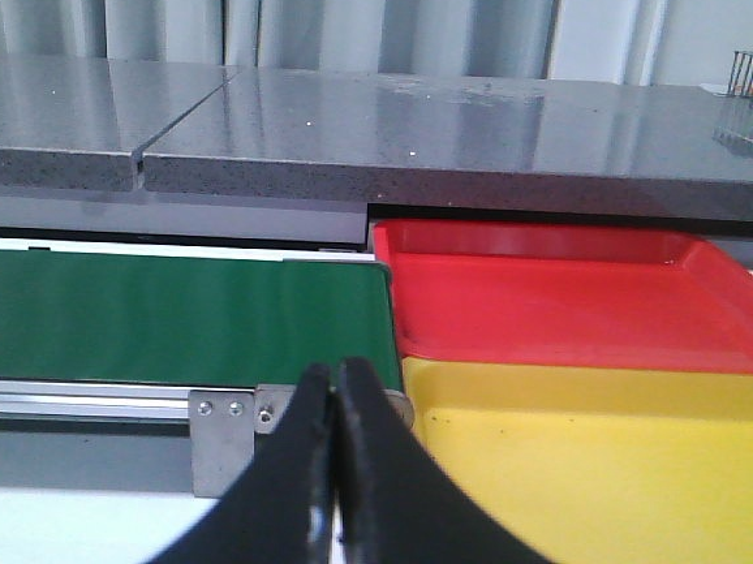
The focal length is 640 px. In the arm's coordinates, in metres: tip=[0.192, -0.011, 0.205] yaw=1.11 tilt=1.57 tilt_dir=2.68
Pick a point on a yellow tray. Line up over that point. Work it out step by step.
Yellow tray: pixel (606, 465)
Going straight down, the gripper lands: below the picture
Gap right in the picture ≈ 0.151 m
Gap up in the picture ≈ 0.211 m
Picture right, in the arm's axes = (cos(yaw), sin(yaw)) = (cos(1.11), sin(1.11)) = (0.445, 0.896)
Picture up, in the arm's axes = (-sin(yaw), cos(yaw)) = (-0.896, 0.445)
Move = gap right × picture right + gap up × picture up = 0.151 × (0.445, 0.896) + 0.211 × (-0.896, 0.445) = (-0.122, 0.229) m
Target = tip + move = (0.192, -0.011) + (-0.122, 0.229) = (0.070, 0.218) m
Length of the move = √((-0.122)² + 0.229²) = 0.259 m
Lined up to begin with (within 0.02 m)? 0.259 ≥ 0.02, so no
